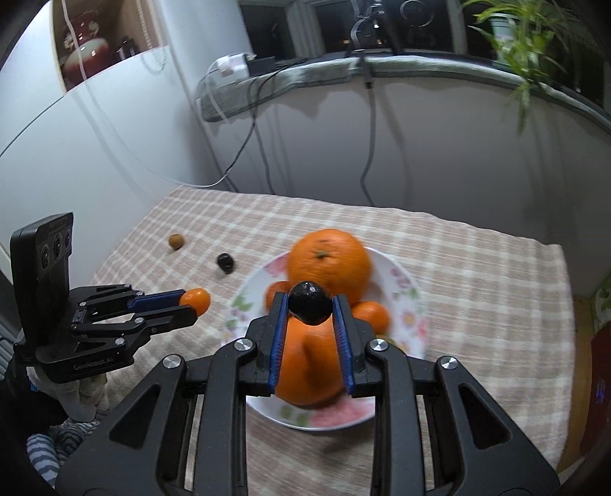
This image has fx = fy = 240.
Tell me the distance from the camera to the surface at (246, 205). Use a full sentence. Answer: The depth of the surface at (246, 205) is 39 centimeters.
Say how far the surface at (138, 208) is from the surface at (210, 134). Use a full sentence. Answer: The direct distance between the surface at (138, 208) and the surface at (210, 134) works out to 28 centimeters.
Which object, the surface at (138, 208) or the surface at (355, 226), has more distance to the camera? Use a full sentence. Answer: Of the surface at (138, 208) and the surface at (355, 226), the one farther from the camera is the surface at (138, 208).
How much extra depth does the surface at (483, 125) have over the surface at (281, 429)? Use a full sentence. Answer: Depth-wise, the surface at (483, 125) exceeds the surface at (281, 429) by 11 centimeters.
